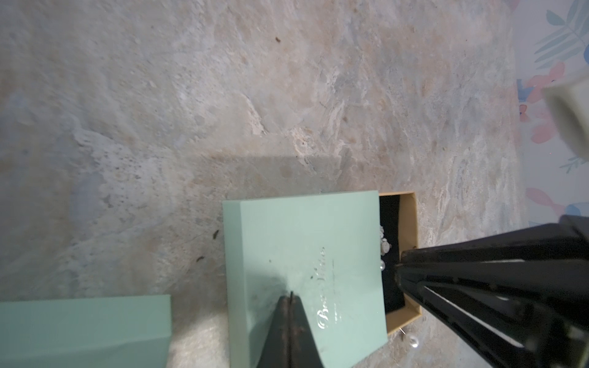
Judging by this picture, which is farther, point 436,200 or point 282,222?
point 436,200

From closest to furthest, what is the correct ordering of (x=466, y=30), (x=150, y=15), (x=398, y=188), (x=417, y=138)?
(x=150, y=15) → (x=398, y=188) → (x=417, y=138) → (x=466, y=30)

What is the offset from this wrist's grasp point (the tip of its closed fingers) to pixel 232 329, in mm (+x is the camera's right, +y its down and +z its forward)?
(-30, 20, 13)

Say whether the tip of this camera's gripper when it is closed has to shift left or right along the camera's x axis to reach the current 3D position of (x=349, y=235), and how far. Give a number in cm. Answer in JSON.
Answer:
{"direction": "right", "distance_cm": 3.5}

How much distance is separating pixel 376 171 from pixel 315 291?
0.12m

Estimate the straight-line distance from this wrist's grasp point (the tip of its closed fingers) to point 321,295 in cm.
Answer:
2.1

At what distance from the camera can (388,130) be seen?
203 millimetres

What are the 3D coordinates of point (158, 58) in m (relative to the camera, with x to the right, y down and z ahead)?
(-0.067, -0.062, 0.105)

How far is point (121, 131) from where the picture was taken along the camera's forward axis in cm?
9.7

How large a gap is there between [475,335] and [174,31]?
0.722 feet

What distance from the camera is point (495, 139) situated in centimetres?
35.9

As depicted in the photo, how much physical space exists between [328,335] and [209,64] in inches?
6.11

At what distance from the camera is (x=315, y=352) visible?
2.49 inches

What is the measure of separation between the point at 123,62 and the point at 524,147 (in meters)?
0.69

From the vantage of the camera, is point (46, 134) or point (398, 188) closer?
point (46, 134)

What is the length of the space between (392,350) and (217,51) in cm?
26.7

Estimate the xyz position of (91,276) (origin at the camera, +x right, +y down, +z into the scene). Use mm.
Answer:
(-86, 36, 89)

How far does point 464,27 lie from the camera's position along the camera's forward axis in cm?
31.0

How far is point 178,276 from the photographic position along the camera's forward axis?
106mm

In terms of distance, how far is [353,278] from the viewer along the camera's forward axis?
12.1cm

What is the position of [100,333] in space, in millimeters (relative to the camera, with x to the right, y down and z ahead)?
(-63, 45, 68)

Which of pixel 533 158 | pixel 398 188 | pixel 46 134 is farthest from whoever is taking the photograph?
pixel 533 158

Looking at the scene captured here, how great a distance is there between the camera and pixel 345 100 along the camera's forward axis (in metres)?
0.17

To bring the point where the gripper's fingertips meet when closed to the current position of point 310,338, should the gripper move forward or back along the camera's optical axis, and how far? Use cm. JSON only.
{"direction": "back", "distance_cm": 2.6}

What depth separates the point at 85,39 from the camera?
0.300ft

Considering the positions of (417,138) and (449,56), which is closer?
(417,138)

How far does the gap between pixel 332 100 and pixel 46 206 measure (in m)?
0.17
